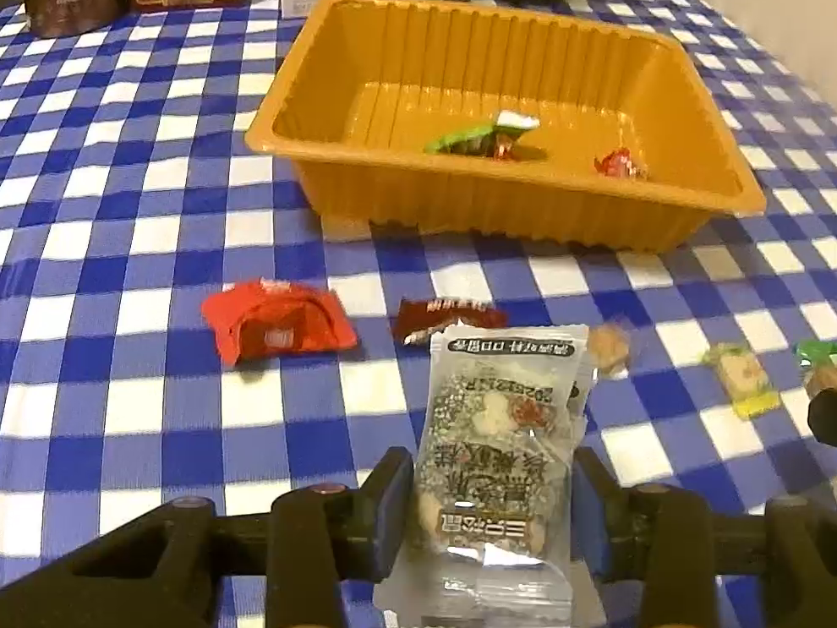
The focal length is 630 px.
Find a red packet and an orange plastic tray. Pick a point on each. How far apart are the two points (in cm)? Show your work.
Red packet: pixel (257, 319), depth: about 26.6 cm
Orange plastic tray: pixel (374, 79), depth: about 45.5 cm
Difference in the image plane: about 18.0 cm
Depth difference = 45.5 - 26.6 = 18.9 cm
Total distance = sqrt(difference in the image plane^2 + depth difference^2) = sqrt(18.0^2 + 18.9^2) = 26.1 cm
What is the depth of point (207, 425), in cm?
25.2
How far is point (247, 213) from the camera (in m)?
0.344
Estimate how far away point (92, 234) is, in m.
0.309
